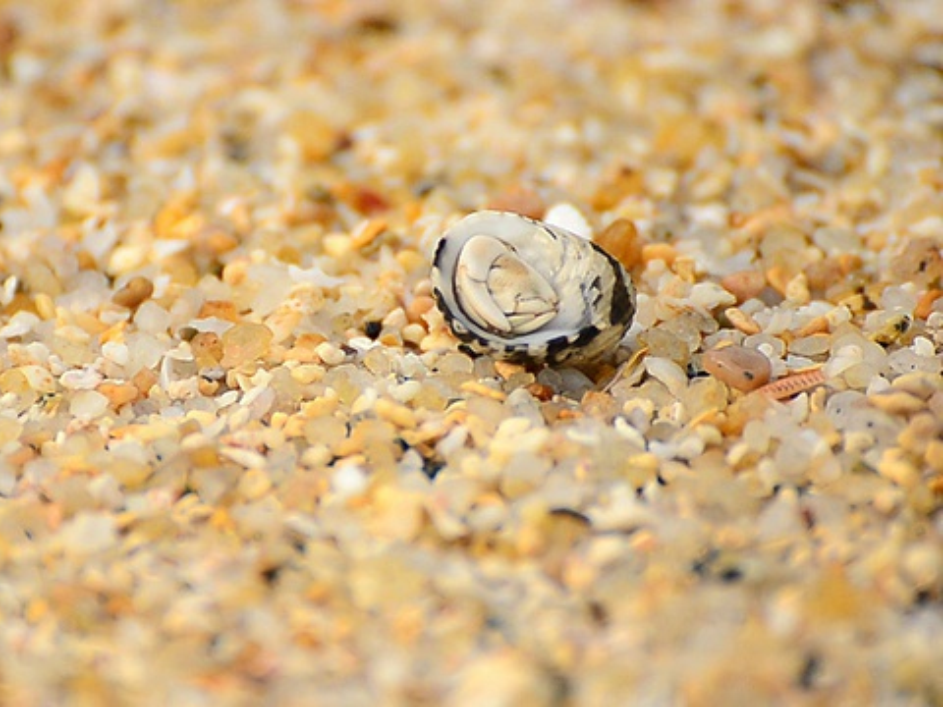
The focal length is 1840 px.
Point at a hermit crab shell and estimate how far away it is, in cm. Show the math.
Location: (529, 289)
Edges: (433, 258), (631, 323)
Span in pixels = √((631 - 433)² + (323 - 258)²) = 208 px
Physical span ≈ 1.8 cm
Depth = focal length · physical span / span in pixels = 1840 · 1.8 / 208 = 15.9 cm
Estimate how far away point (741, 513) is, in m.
0.14
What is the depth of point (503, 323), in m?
0.16
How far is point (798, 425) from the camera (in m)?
0.15
